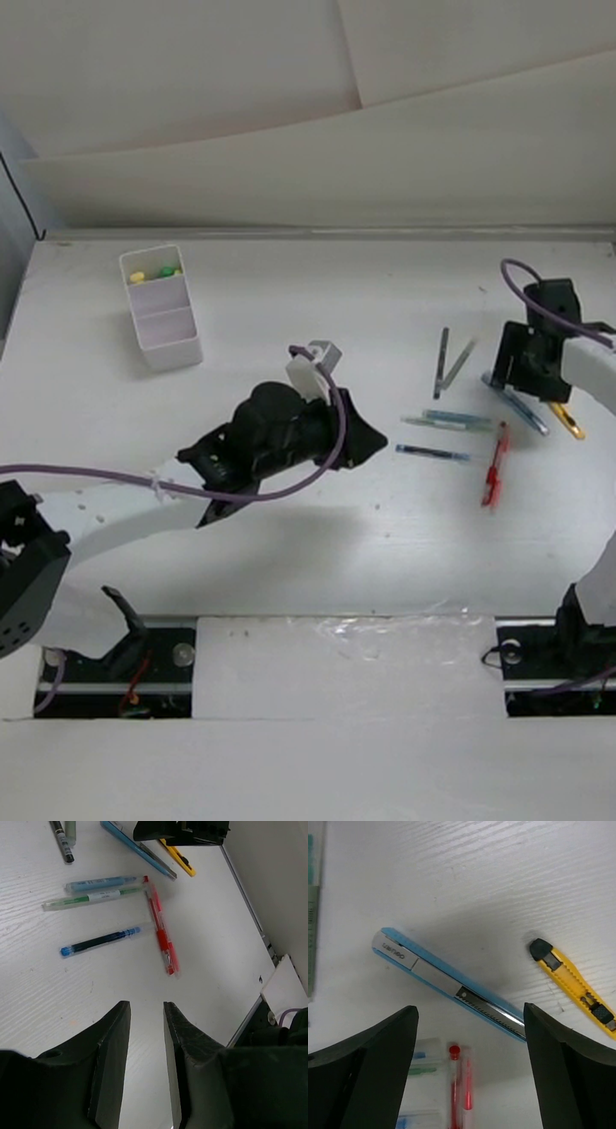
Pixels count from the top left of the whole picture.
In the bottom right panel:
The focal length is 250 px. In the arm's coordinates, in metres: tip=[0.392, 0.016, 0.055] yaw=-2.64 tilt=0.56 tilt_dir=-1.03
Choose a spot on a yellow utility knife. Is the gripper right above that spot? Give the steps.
Yellow utility knife: at (579, 990)
Spot straight below the gripper: (472, 994)
Gap right in the image ≈ 0.071 m
Gap up in the image ≈ 0.002 m
Image right, in the arm's axes = (cos(yaw), sin(yaw)) = (cos(-2.64), sin(-2.64)) = (-0.877, -0.481)
Image up, in the arm's axes = (-sin(yaw), cos(yaw)) = (0.481, -0.877)
Move = gap right × image right + gap up × image up = 0.071 × (-0.877, -0.481) + 0.002 × (0.481, -0.877) = (-0.061, -0.036) m
Target = tip + move = (0.392, 0.016) + (-0.061, -0.036) = (0.331, -0.020) m
Length of the move = √((-0.061)² + (-0.036)²) = 0.071 m
Lined up (within 0.02 m)? 0.071 ≥ 0.02, so no
